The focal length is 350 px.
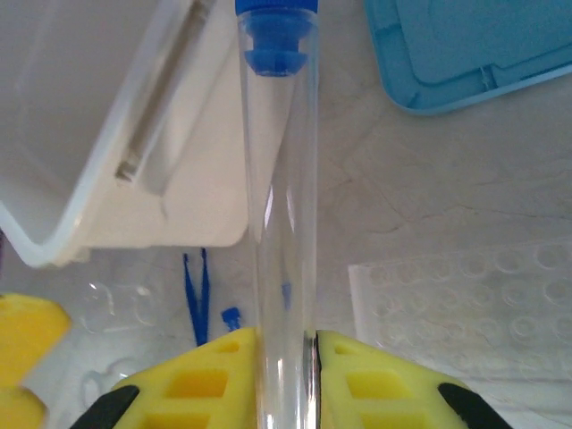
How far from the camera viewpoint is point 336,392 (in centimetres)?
6.1

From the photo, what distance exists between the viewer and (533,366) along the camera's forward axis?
205 millimetres

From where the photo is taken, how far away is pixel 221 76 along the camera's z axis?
8.19 inches

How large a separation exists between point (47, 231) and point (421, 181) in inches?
9.87

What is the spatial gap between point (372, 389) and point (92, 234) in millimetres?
173

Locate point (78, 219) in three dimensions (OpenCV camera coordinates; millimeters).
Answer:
(-102, 2, 175)

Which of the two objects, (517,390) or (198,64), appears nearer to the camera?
(198,64)

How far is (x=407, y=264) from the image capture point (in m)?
0.253

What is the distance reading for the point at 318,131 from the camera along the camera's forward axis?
31.1cm

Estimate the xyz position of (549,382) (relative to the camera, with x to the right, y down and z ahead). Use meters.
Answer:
(0.154, 0.096, 0.201)

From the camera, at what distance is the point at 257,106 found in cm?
6.5

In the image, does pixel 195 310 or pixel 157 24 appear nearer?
pixel 157 24

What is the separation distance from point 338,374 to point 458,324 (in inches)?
7.77

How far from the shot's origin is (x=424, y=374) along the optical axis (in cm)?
6.7

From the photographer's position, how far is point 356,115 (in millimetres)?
294

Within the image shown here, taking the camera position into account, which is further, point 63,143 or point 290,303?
point 63,143

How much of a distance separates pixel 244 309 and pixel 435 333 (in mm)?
161
